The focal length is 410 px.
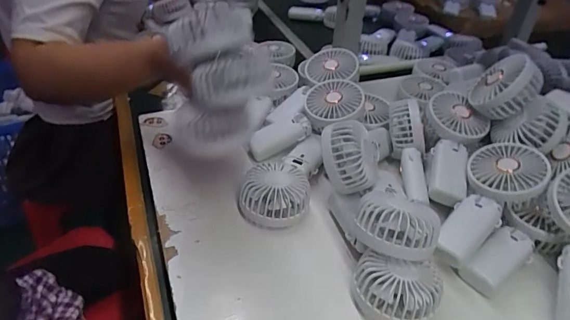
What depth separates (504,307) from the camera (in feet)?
1.450

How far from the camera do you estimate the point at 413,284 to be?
1.325 ft

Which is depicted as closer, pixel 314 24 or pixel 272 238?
pixel 272 238

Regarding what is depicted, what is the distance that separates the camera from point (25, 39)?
602 mm

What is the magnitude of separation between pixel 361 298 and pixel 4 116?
1550mm

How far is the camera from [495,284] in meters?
0.454

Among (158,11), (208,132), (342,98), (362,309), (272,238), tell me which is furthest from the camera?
(158,11)

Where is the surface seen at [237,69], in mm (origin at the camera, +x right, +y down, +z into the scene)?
(-46, -88, 401)

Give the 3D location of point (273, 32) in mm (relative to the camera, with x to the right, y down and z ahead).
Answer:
(-34, -376, 1213)

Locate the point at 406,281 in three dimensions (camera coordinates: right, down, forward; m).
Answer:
(0.119, 0.120, 0.405)

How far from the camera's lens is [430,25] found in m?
1.146

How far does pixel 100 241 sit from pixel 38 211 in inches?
9.33

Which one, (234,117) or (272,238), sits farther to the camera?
(272,238)

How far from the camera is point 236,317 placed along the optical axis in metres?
0.412

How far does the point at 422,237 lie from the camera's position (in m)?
0.405

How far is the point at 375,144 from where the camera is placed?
0.563 meters

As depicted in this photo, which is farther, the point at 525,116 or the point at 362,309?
the point at 525,116

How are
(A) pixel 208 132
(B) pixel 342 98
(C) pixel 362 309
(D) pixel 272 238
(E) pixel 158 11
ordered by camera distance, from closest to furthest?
1. (C) pixel 362 309
2. (A) pixel 208 132
3. (D) pixel 272 238
4. (B) pixel 342 98
5. (E) pixel 158 11

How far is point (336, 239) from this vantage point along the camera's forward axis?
19.44 inches

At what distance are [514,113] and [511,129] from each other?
22 mm

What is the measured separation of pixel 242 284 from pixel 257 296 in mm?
22

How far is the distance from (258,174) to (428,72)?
0.449 metres

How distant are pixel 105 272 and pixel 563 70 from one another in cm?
93.5
